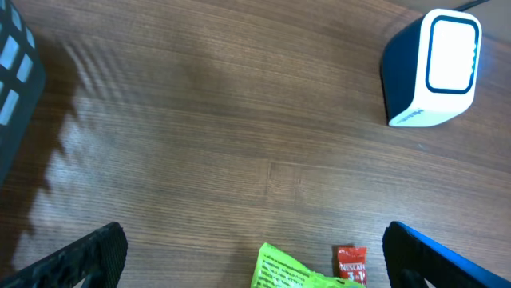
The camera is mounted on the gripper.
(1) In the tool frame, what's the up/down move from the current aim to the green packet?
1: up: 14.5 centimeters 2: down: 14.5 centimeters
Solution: 2
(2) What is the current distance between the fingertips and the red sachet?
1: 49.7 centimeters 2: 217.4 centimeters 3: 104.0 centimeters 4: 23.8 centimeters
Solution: 4
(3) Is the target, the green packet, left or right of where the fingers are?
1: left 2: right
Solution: 2
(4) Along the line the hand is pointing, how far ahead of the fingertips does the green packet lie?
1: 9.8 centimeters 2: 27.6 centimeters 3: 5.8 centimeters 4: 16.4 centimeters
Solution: 1
